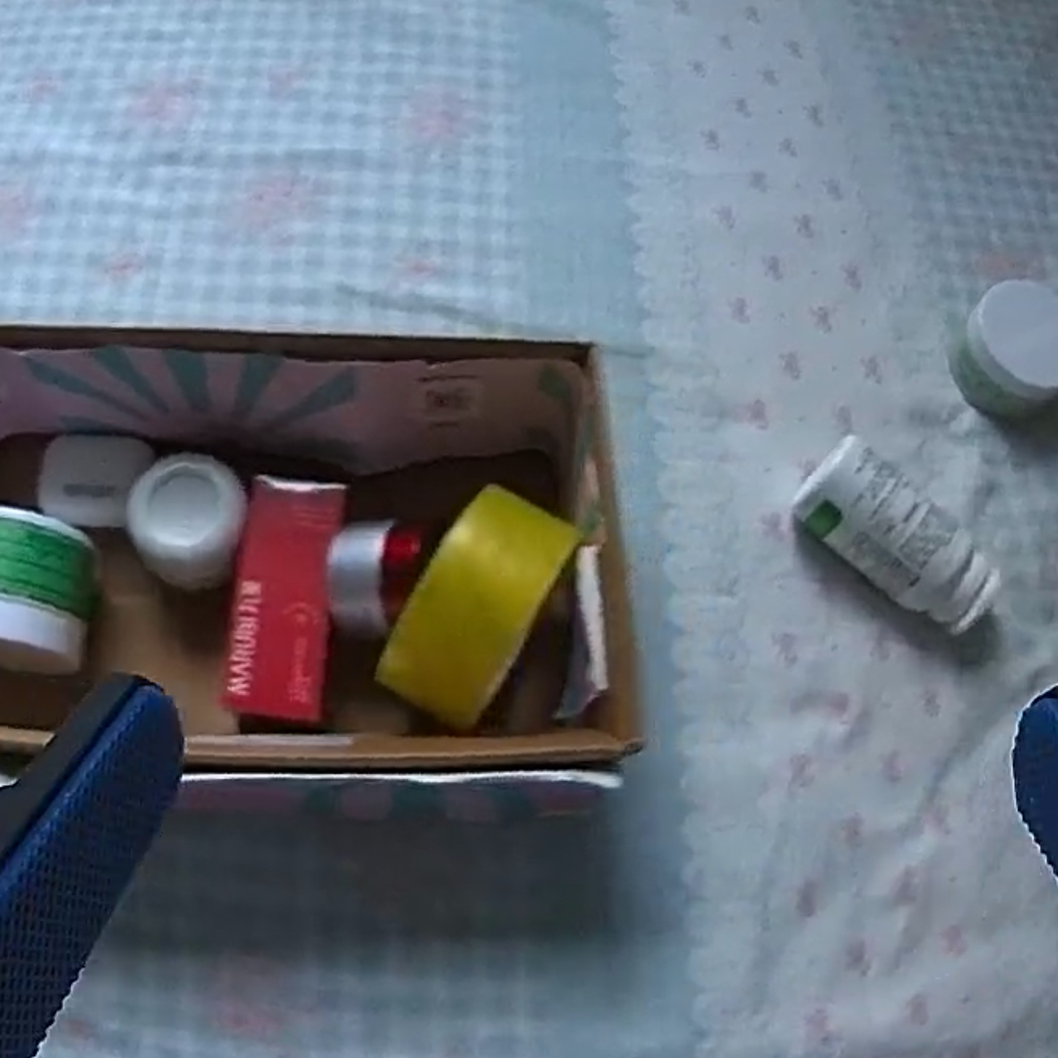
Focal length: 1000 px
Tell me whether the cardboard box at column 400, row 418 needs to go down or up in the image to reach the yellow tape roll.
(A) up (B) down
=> B
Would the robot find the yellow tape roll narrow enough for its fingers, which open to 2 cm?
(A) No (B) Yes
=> A
